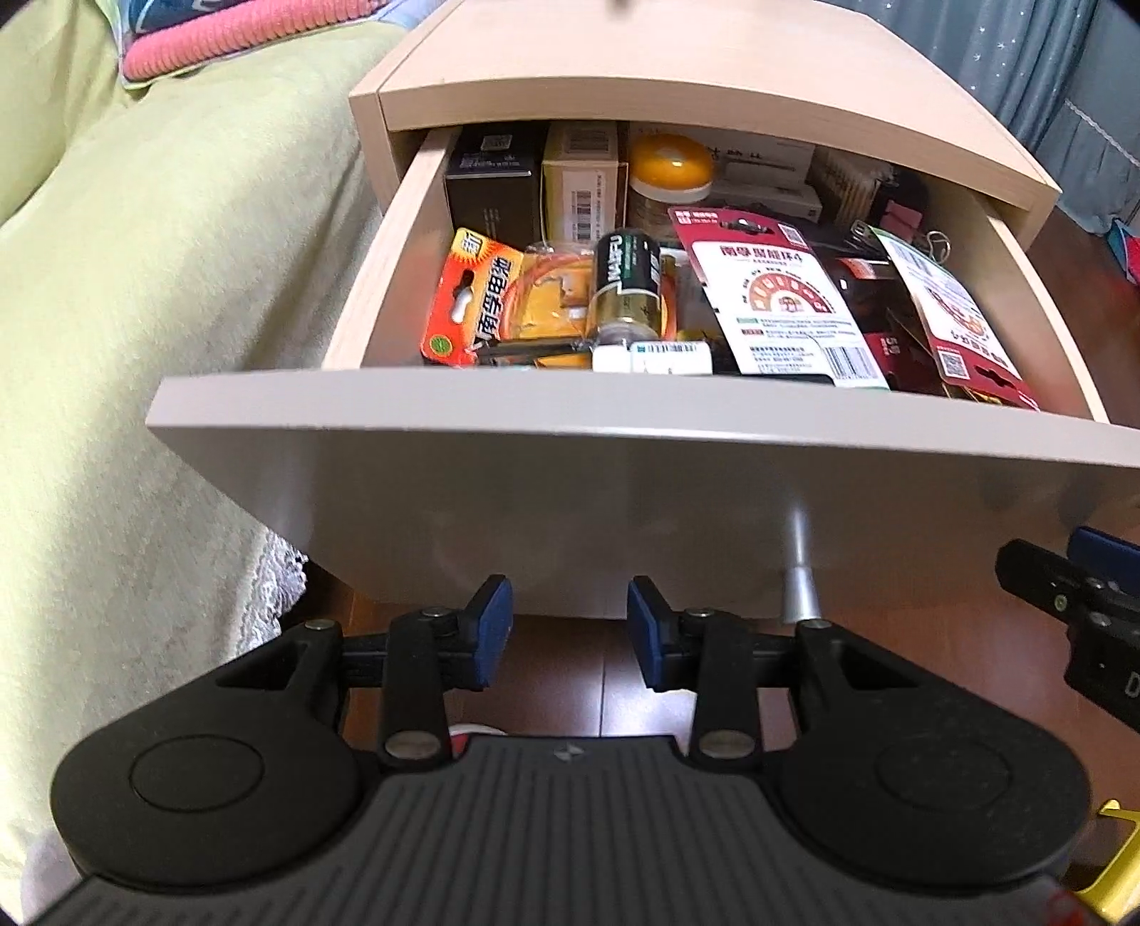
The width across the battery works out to 0.03 m.
